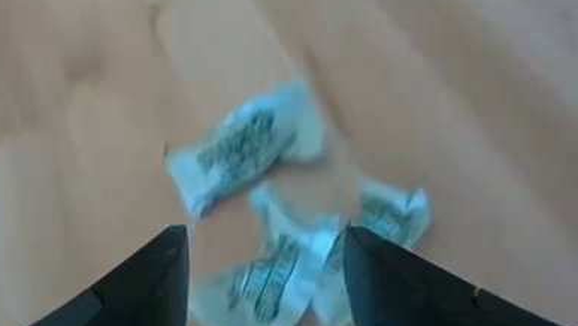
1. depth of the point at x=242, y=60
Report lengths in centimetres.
around 20.1 cm
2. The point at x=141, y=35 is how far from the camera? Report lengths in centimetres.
around 21.1 cm
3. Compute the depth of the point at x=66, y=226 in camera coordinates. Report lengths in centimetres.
around 17.6 cm
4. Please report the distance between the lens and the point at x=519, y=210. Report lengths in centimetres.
around 16.8 cm
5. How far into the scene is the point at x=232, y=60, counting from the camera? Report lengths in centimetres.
around 20.1 cm
